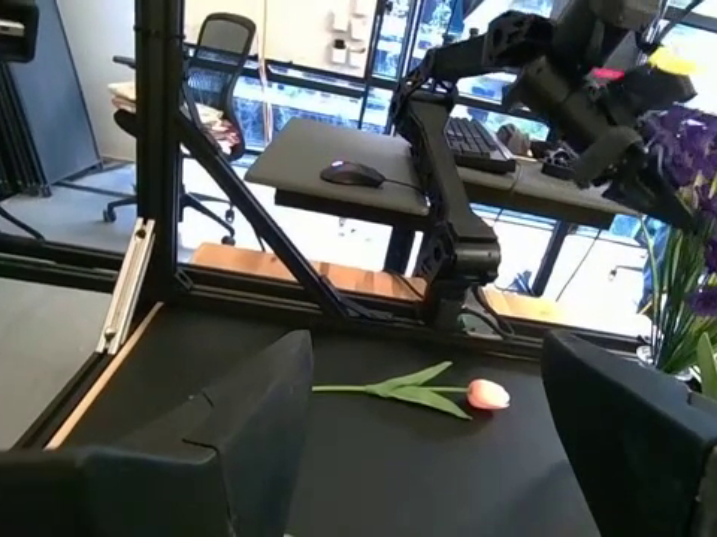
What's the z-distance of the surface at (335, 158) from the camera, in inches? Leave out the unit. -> 43.0
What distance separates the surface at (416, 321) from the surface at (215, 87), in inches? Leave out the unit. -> 89.5
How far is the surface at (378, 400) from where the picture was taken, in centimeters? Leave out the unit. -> 51.6
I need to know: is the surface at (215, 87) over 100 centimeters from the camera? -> yes
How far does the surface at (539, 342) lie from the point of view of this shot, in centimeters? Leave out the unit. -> 64.0
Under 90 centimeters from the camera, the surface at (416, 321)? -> yes
